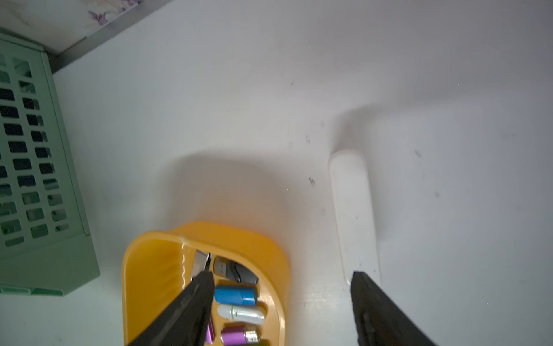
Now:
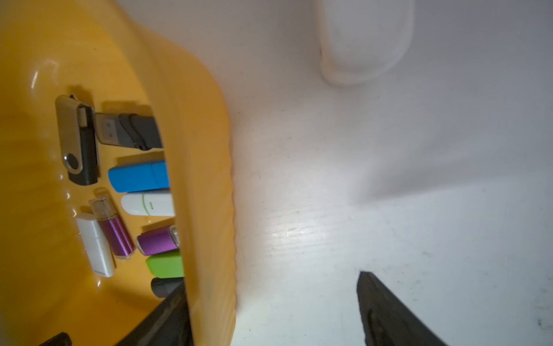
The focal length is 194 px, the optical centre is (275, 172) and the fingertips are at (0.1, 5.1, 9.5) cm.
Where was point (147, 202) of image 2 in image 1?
[234, 311]
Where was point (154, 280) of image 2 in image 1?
out of view
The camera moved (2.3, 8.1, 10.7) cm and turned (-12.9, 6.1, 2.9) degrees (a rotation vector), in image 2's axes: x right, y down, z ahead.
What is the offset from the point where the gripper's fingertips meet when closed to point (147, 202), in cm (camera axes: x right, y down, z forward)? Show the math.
In image 1: (234, 311)
Lens distortion: small
Corrected for the turn = (234, 311) rotated by (12.9, -6.1, -2.9) degrees = (224, 258)
Disparity in x = 224 - 147 = 77 px
Pixels from centre = 224 - 275 = -51 px
Depth = (focal length * move right - pixels from centre * move ahead) / disparity = (194 * 2.3 - (-51) * 10.7) / 77 = (446.2 - (-545.7)) / 77 = 991.9 / 77 = 12.9 cm
Right of the camera = (x - centre x) * depth / focal length = (147 - 275) * 12.9 / 194 = -8.5 cm
Down from the camera = (y - centre y) * depth / focal length = (202 - 172) * 12.9 / 194 = 2.0 cm
From the fingertips = (right, down, depth) - fingertips = (-8.5, 2.0, 12.9) - (0.1, 5.1, 9.5) = (-8.6, -3.1, 3.4) cm
Between the fingers? no
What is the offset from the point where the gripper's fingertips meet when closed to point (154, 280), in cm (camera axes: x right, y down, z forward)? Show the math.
In image 1: out of view, so can't triangulate
Estimated depth ≈ 16.1 cm
Right of the camera ≈ -10.1 cm
Down from the camera ≈ 8.4 cm
From the fingertips = (right, down, depth) - fingertips = (-10.1, 8.4, 16.1) - (0.1, 5.1, 9.5) = (-10.2, 3.3, 6.6) cm
Between the fingers? no
